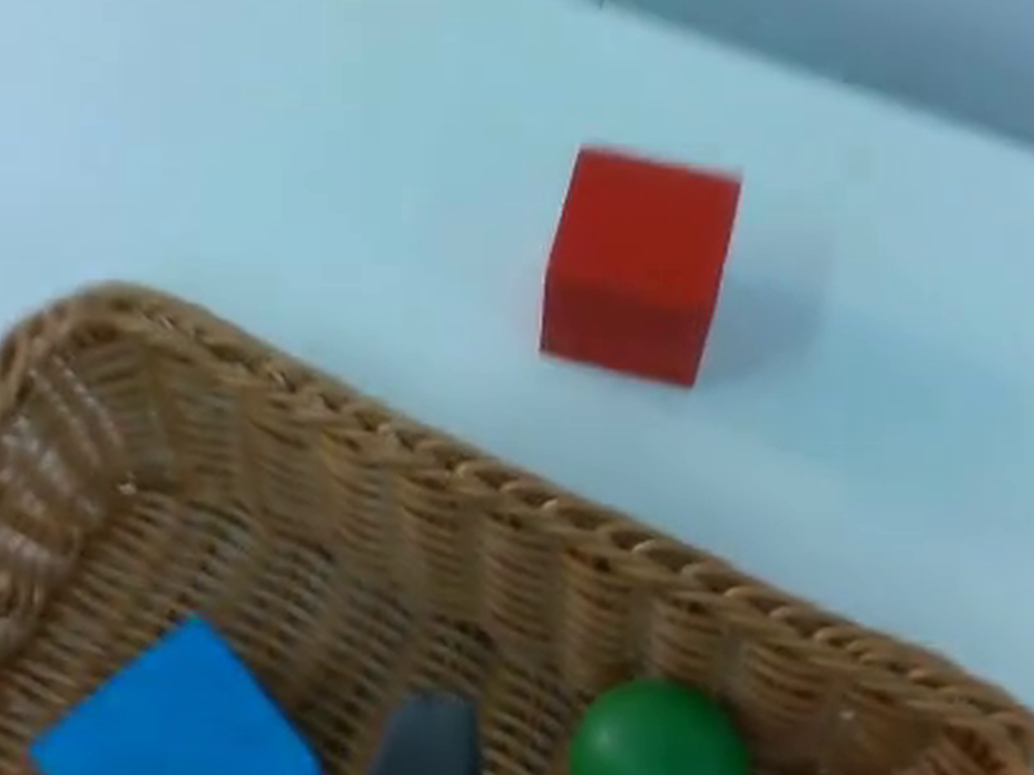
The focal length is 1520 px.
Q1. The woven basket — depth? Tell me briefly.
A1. The z-distance from the camera to the woven basket is 436 mm.

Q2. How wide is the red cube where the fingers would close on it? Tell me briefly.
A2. The span of the red cube from edge to edge is 48 mm.

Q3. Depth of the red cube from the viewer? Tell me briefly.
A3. In camera coordinates, the red cube has a depth of 437 mm.

